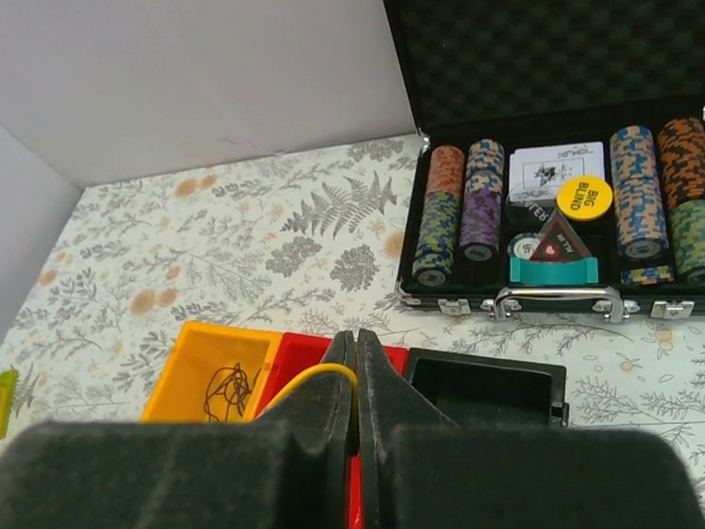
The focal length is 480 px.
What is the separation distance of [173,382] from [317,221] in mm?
261

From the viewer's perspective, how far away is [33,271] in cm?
80.1

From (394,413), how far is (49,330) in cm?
74.6

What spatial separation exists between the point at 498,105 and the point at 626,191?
0.17 metres

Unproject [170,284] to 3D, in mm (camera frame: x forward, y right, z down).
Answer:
(647, -243, 27)

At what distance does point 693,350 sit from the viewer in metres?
0.39

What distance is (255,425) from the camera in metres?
0.04

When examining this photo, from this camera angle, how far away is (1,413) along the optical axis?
23.99 inches

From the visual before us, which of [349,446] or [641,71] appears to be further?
[641,71]

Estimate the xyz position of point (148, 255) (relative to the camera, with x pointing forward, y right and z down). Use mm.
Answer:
(696, -293, -13)

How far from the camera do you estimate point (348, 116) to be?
2.114ft

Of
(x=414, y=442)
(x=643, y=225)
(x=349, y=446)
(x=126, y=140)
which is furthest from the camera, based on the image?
(x=126, y=140)

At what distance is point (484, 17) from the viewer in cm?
46.0

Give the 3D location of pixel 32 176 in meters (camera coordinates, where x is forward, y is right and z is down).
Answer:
(0.798, -0.527, -0.144)

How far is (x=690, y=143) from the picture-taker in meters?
0.44

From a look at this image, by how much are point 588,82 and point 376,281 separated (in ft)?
0.97

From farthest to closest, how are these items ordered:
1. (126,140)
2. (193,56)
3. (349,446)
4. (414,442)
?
(126,140) → (193,56) → (349,446) → (414,442)

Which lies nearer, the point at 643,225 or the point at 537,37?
the point at 643,225

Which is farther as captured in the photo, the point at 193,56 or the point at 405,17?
the point at 193,56

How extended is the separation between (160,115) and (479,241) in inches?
19.29

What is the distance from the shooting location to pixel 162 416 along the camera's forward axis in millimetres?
455

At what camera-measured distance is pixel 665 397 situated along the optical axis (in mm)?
374

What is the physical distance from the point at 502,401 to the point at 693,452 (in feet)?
0.47
